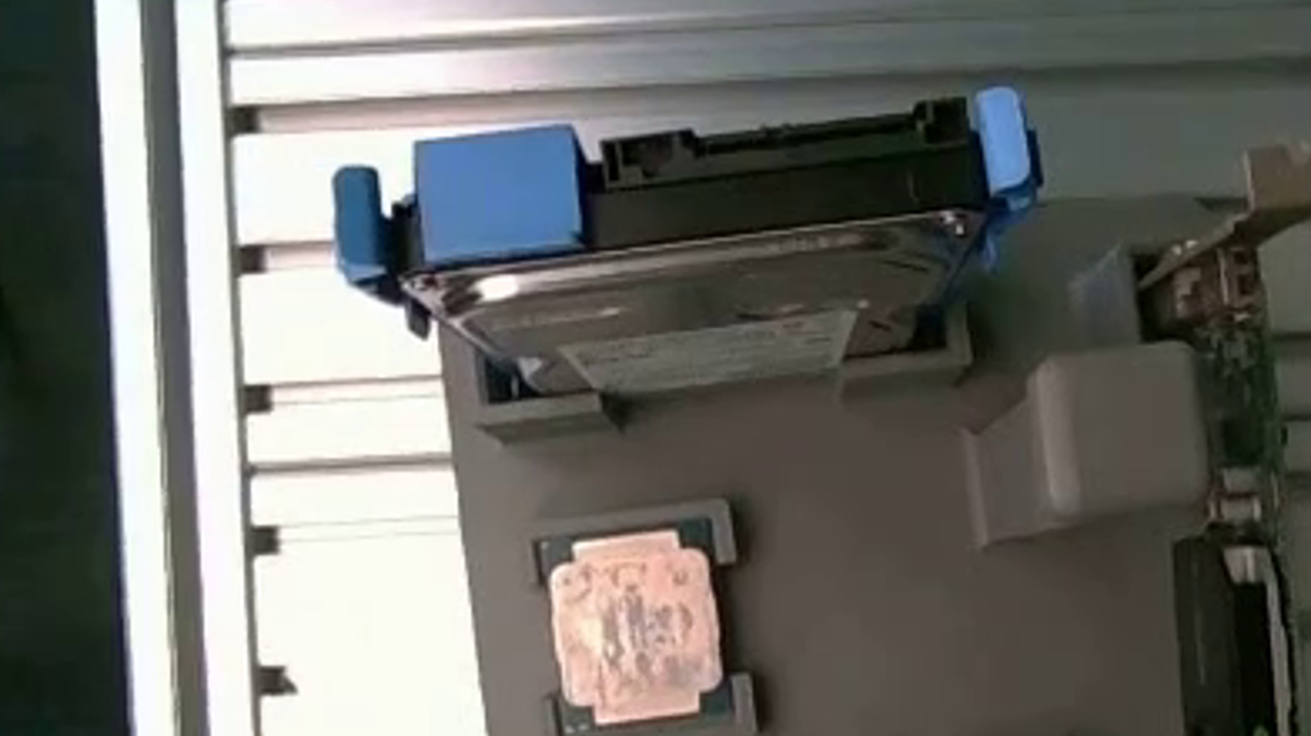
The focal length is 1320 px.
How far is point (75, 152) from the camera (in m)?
1.190
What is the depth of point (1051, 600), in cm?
36.5
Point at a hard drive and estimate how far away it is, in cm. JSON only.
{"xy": [667, 262], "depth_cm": 22.1}
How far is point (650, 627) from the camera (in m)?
0.350
